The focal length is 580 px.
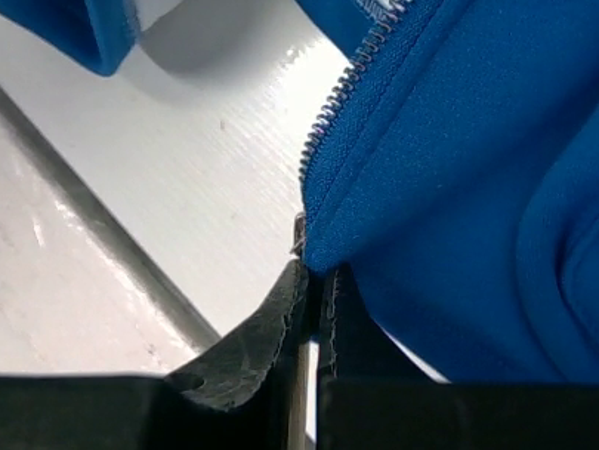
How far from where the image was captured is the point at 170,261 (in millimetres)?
272

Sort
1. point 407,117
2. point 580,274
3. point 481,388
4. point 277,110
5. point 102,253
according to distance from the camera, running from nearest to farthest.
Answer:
point 481,388 < point 407,117 < point 580,274 < point 277,110 < point 102,253

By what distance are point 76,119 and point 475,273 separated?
203mm

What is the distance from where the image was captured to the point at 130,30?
212 mm

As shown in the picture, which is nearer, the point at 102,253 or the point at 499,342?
the point at 499,342

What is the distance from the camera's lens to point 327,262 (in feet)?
0.45

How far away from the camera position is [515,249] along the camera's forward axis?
18.6 centimetres

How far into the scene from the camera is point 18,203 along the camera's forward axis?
0.32 m

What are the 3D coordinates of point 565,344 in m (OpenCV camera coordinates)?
(0.090, 0.040, 0.192)

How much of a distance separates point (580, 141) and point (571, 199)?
1.9cm

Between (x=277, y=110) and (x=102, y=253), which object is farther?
(x=102, y=253)

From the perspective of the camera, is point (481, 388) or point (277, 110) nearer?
point (481, 388)

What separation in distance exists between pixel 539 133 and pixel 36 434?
0.17 m

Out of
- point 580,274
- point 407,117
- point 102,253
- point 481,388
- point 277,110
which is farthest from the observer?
point 102,253

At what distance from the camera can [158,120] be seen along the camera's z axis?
0.855ft

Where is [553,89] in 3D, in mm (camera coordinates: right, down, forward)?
(72, -38, 157)

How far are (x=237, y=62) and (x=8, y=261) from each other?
183mm

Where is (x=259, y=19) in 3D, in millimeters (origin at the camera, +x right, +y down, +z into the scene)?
(-16, -80, 226)

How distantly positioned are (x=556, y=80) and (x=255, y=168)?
12.4 centimetres

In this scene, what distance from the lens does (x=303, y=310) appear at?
109 millimetres

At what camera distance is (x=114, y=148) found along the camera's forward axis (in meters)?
0.28

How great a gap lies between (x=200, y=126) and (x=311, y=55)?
0.06m

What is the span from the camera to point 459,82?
149mm
